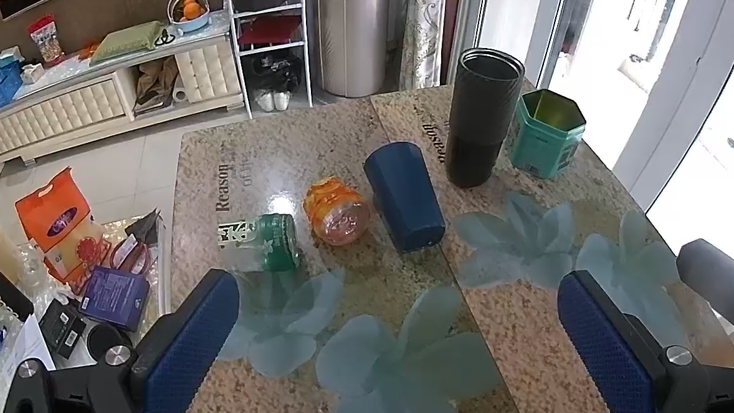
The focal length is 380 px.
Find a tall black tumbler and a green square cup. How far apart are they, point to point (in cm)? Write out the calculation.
Tall black tumbler: pixel (486, 128), depth ≈ 42.7 cm
Green square cup: pixel (556, 130), depth ≈ 47.7 cm
Difference in the image plane ≈ 10.7 cm
Depth difference = 47.7 - 42.7 = 5.0 cm
Distance = sqrt(difference in the image plane^2 + depth difference^2) = sqrt(10.7^2 + 5.0^2) = 11.8 cm
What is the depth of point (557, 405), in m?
0.307
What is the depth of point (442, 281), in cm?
40.9
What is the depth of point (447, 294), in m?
0.398
